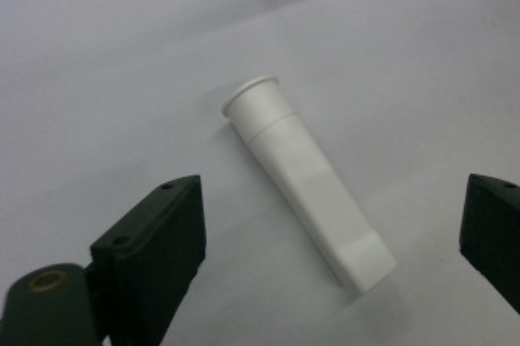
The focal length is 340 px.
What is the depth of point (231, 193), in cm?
14.1
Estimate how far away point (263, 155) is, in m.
0.13
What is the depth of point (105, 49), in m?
0.15
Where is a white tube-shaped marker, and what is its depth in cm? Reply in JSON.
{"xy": [307, 185], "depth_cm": 12.6}
